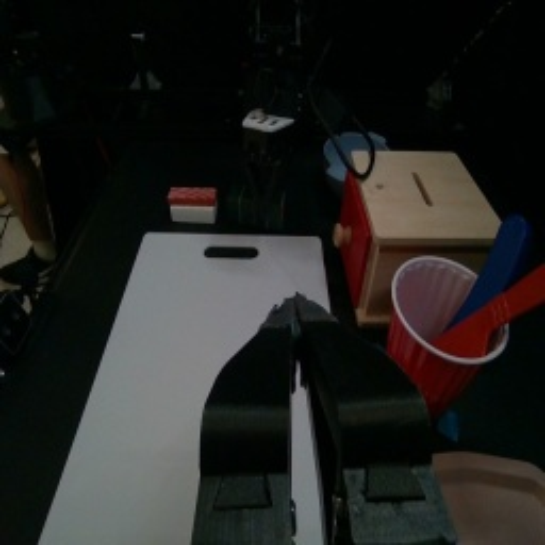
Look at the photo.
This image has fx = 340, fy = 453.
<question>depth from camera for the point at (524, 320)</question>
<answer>17.5 inches.</answer>
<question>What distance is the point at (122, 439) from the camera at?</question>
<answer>12.4 inches.</answer>
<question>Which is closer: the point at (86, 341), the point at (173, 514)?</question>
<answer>The point at (173, 514).</answer>
